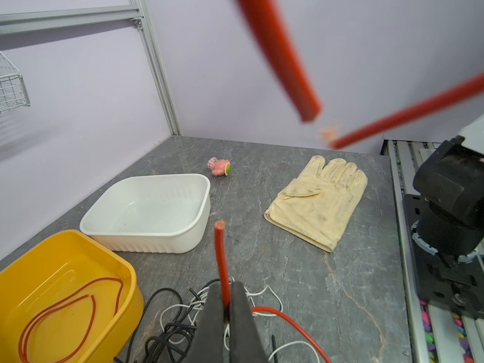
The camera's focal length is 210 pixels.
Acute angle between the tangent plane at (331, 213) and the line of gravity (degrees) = 90
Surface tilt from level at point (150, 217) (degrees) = 2
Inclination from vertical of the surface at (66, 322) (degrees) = 89
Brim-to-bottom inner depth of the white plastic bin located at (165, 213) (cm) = 6
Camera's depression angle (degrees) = 36
